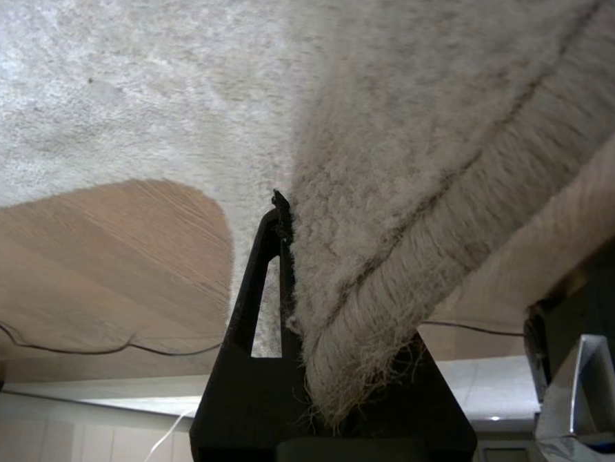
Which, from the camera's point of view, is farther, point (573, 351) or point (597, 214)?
point (573, 351)

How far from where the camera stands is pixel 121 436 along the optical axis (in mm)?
2266

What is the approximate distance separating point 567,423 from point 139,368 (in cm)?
105.7

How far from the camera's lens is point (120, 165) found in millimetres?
382

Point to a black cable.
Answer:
(72,352)

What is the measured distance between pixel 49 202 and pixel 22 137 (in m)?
0.109

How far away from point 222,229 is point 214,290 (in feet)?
0.705

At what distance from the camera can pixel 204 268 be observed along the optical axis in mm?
603

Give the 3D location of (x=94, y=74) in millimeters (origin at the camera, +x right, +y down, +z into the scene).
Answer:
(-139, -102, 281)

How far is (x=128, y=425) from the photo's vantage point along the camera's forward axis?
90.97 inches

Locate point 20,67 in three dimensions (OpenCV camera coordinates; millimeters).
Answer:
(-190, -108, 281)

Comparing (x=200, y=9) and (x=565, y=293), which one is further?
(x=565, y=293)

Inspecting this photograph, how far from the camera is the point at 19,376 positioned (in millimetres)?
1369

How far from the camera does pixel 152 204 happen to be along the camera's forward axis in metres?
0.447

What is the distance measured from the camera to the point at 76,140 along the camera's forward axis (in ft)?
1.147

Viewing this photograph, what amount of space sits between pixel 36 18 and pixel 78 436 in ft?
7.599

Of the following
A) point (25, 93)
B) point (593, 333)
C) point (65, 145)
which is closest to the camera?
point (25, 93)

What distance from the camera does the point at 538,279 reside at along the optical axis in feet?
2.249
